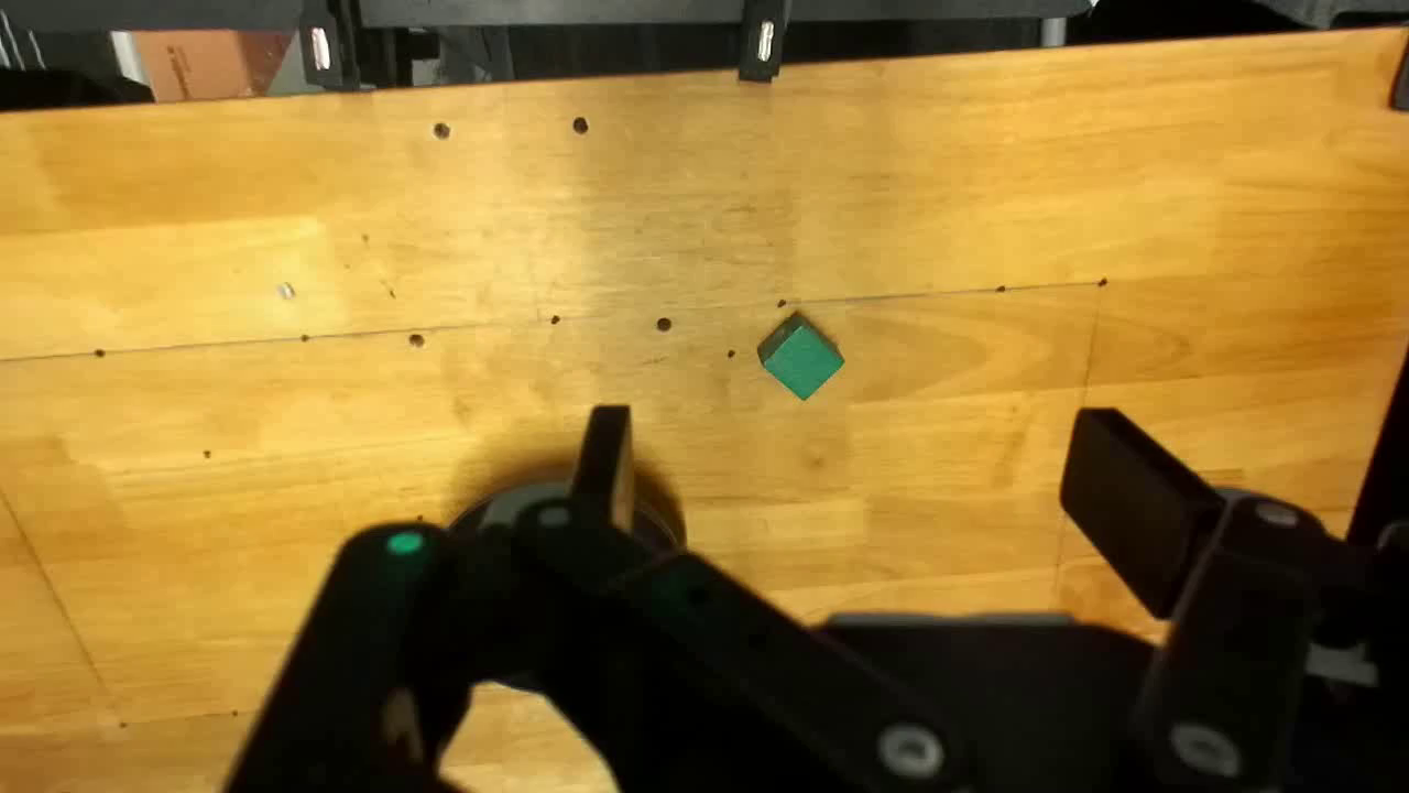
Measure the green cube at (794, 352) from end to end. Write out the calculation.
True size ≈ 4.6 cm
Edges: (774, 332), (825, 382)
Apparent size = √((825 − 774)² + (382 − 332)²) = 71 px
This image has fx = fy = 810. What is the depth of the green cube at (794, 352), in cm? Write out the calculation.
Distance = focal length × true size / apparent size = 810 × 4.6 / 71 = 52.5 cm
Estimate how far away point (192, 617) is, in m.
0.59
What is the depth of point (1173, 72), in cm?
48.0
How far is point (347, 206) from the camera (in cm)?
48.7
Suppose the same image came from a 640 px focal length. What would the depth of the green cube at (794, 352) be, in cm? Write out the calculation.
Distance = focal length × true size / apparent size = 640 × 4.6 / 71 = 41.5 cm
